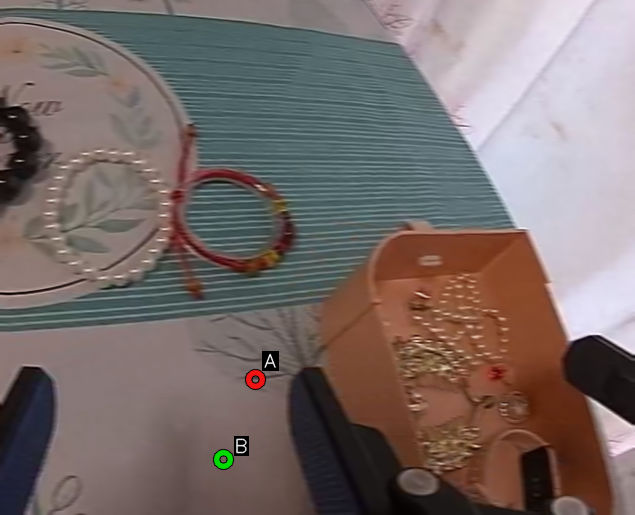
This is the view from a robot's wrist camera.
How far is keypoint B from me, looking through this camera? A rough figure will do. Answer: 21 cm.
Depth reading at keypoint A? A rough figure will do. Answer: 24 cm.
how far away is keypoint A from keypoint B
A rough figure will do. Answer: 4 cm.
